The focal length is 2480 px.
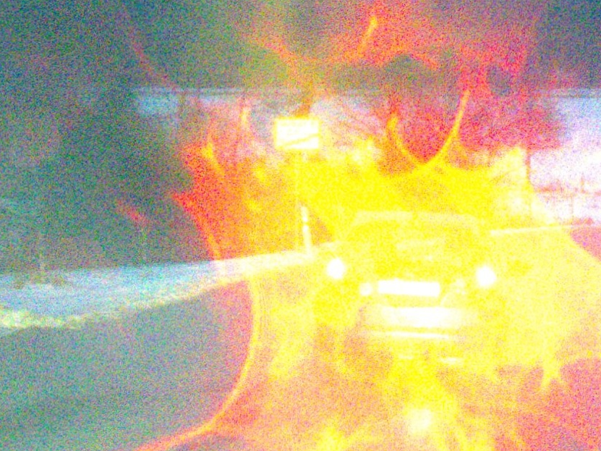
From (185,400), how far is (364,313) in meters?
2.54

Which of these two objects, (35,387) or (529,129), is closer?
(35,387)

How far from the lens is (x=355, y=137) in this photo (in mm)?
49012

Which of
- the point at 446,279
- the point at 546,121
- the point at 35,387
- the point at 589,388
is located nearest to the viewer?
the point at 35,387

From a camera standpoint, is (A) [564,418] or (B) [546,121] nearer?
(A) [564,418]

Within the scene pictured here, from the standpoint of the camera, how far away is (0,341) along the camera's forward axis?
81.4 feet

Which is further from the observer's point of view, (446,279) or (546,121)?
(546,121)

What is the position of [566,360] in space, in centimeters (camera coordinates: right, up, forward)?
(221, -111, 2059)

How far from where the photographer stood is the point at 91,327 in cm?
2698

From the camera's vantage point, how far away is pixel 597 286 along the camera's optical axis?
66.8ft

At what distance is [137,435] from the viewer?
1595 centimetres

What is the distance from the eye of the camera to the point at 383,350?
67.7ft

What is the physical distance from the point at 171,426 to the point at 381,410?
413 centimetres

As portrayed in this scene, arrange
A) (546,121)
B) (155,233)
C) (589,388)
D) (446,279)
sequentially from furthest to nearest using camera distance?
1. (546,121)
2. (155,233)
3. (589,388)
4. (446,279)

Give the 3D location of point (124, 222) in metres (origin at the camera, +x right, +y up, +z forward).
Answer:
(-4.36, 0.08, 61.57)

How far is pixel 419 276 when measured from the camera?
20605 mm

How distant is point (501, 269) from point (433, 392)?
116 centimetres

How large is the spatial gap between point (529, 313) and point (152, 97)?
1144 inches

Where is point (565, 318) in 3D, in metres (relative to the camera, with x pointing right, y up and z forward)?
(2.20, -0.77, 20.63)

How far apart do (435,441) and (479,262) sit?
5.02ft

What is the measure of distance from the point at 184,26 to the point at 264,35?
1586 mm

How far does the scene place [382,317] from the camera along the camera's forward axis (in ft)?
67.7

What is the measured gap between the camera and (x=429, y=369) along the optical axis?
20.6 metres
